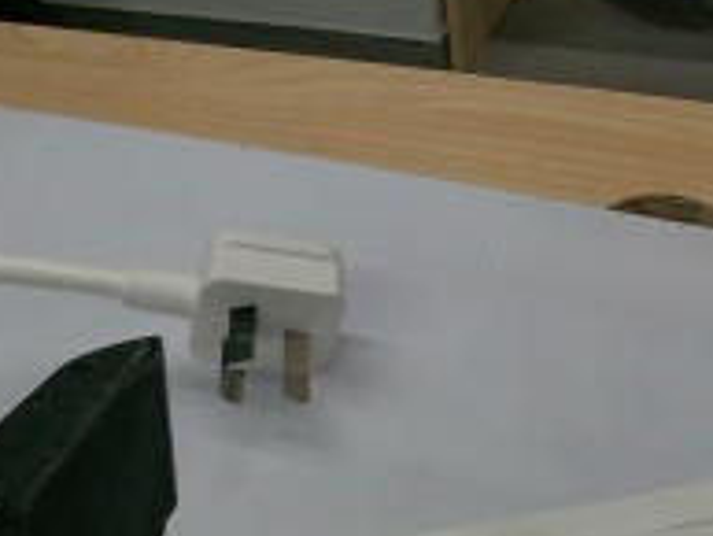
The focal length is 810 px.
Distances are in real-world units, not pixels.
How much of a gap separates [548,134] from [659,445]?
0.536 ft

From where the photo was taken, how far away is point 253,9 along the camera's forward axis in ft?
5.22

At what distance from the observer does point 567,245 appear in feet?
0.78

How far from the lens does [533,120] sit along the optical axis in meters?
0.33

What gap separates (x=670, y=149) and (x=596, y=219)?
7.6 cm

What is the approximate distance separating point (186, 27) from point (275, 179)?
1497 mm

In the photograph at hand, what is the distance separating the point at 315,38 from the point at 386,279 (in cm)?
140.7

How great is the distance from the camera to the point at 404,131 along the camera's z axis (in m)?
0.33

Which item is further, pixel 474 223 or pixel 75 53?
pixel 75 53

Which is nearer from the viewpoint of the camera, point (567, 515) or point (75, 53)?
point (567, 515)

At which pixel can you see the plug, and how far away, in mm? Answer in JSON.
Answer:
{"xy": [260, 304], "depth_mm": 195}

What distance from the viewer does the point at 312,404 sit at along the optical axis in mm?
208

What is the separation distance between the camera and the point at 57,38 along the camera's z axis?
17.47 inches

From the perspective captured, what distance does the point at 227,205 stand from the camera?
0.28 m

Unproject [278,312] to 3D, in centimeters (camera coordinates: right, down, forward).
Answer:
(-1.8, 1.1, 19.7)

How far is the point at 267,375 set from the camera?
0.22 metres

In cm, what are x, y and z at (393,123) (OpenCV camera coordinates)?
(1.6, -5.9, 33.8)

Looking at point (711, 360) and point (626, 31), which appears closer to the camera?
point (711, 360)
